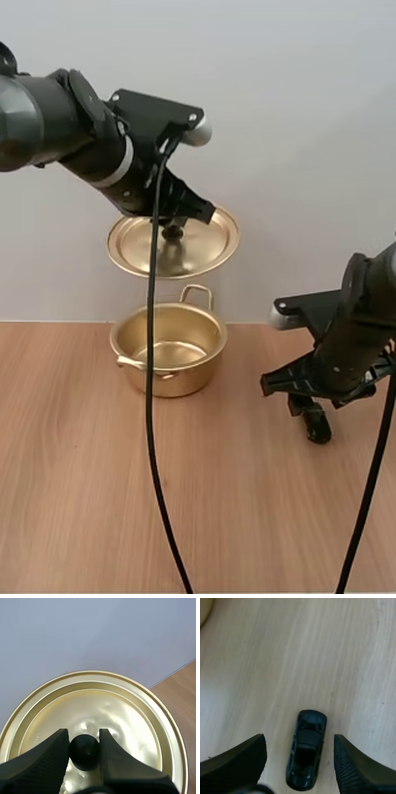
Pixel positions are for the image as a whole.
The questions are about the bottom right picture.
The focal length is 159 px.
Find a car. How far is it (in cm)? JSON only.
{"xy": [306, 757], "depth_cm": 13.0}
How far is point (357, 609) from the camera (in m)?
0.17
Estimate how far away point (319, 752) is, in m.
0.14
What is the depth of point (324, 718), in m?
0.14
